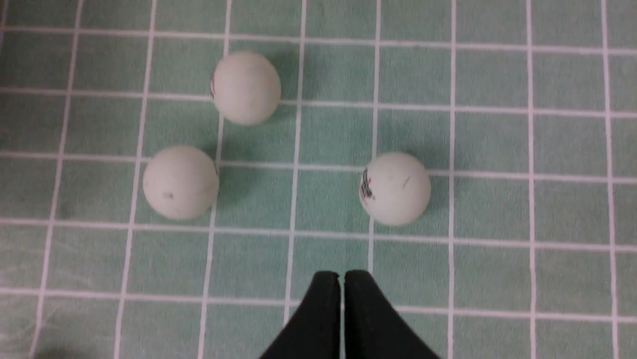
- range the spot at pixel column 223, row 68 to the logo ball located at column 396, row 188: 4.5 inches.
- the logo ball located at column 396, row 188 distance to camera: 9.6 inches.
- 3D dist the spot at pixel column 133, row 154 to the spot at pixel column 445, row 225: 7.5 inches.
